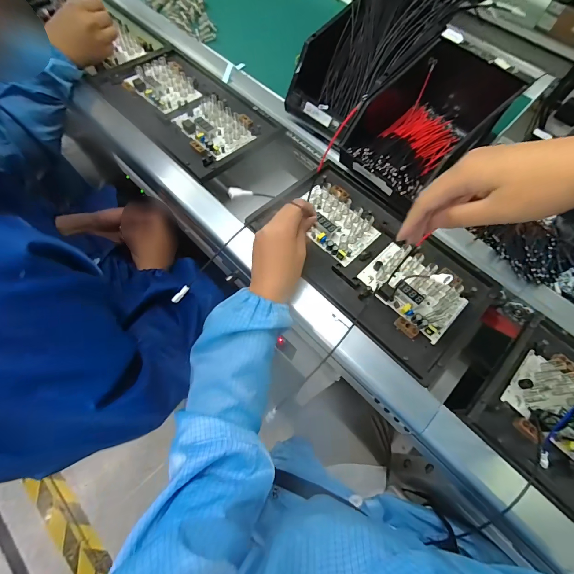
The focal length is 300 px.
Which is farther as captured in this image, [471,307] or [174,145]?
[174,145]

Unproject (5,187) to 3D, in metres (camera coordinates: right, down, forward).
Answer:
(-0.515, -0.183, 0.552)

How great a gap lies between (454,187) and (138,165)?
500 mm

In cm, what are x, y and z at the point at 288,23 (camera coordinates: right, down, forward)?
(0.3, -60.2, 68.7)

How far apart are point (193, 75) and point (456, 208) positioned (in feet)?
2.044

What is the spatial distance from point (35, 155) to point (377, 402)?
74.6 centimetres

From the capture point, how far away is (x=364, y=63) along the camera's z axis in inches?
20.79

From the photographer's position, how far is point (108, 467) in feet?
3.300

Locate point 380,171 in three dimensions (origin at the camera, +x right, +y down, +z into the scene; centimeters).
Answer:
(13.9, -17.1, 44.8)

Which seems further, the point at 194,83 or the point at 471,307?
the point at 194,83

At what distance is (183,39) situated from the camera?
2.180ft

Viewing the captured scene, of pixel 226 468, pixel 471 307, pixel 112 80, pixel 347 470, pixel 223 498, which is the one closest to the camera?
pixel 223 498

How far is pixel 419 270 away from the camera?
1.462 feet

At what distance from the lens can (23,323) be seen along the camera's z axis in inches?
10.17

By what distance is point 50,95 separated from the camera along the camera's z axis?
0.538 m

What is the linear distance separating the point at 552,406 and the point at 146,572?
450 mm

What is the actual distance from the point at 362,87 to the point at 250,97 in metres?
0.216

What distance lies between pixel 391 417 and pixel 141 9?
0.996m

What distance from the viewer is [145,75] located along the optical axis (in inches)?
23.54

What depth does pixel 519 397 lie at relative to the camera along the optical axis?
0.377m

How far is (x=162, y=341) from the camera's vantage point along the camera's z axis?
0.469 metres

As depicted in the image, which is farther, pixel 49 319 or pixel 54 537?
pixel 54 537

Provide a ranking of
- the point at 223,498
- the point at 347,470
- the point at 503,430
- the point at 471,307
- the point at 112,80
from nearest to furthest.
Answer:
1. the point at 223,498
2. the point at 503,430
3. the point at 471,307
4. the point at 347,470
5. the point at 112,80
